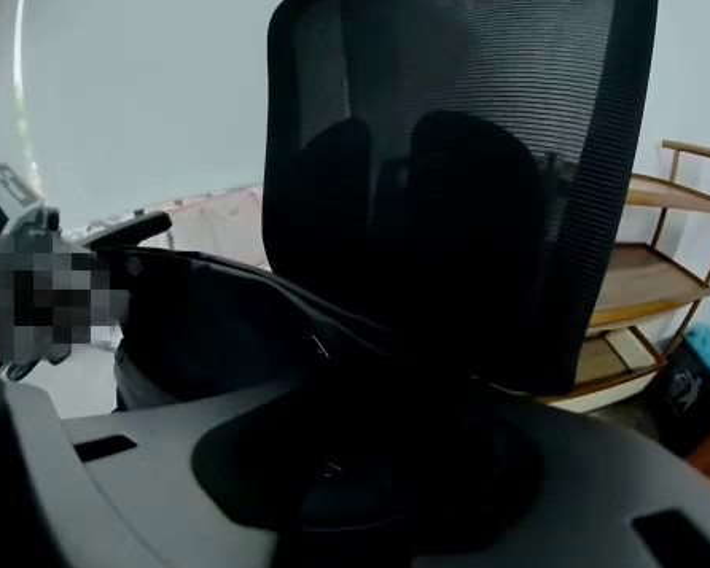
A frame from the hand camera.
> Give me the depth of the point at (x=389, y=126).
Approximately 22.8 cm.
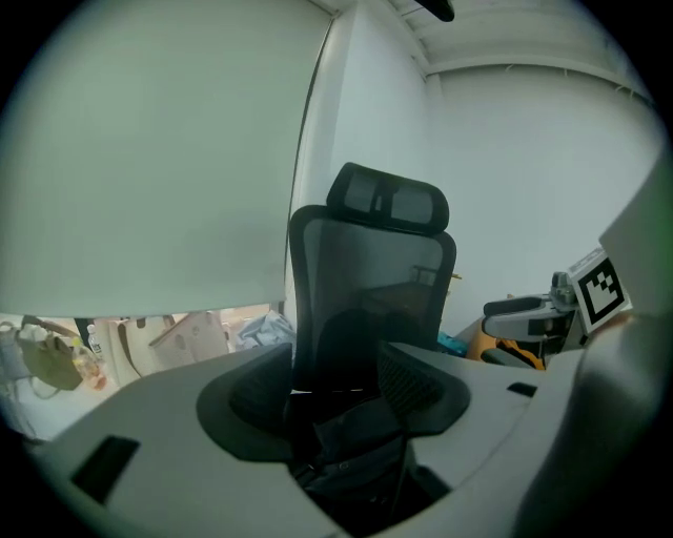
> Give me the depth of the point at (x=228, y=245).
Approximately 54.2 cm.
